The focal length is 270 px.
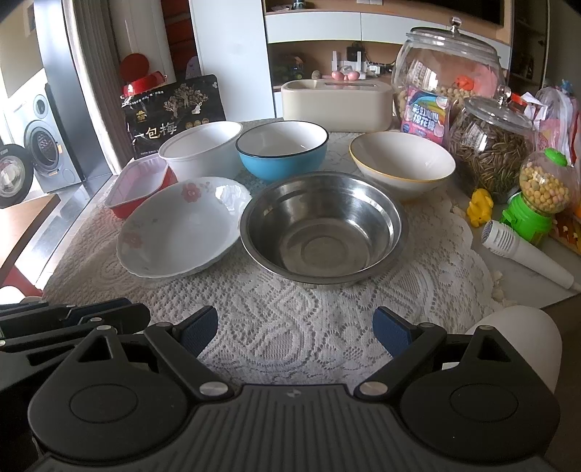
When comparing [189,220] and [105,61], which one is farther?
[105,61]

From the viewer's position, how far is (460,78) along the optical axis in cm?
38.8

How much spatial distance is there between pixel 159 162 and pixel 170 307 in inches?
14.35

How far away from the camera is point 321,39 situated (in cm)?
130.3

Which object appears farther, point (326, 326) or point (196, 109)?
point (196, 109)

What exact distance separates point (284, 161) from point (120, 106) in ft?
5.230

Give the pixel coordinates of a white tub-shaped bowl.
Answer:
[202, 151]

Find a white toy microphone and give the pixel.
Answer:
(523, 251)

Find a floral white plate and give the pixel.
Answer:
(182, 227)

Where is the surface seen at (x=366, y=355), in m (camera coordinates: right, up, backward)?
(0.064, -0.099, -0.223)

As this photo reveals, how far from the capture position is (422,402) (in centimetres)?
4.8

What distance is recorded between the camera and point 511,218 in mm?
269

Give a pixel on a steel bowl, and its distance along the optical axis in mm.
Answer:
[323, 227], 342 mm

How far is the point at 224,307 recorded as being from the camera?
0.271 m

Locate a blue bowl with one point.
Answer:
(283, 151)

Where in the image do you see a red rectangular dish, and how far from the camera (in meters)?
(140, 185), 0.476 meters

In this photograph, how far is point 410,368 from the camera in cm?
6.2

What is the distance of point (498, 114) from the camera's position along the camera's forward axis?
0.286 metres

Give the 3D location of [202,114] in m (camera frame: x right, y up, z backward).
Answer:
(-0.203, 0.288, -0.523)

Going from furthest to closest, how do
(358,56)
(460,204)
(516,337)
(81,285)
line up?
(358,56), (460,204), (81,285), (516,337)

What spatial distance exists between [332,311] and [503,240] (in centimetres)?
23.5

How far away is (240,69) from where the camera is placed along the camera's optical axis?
1445 mm

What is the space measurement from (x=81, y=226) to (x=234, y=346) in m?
0.406
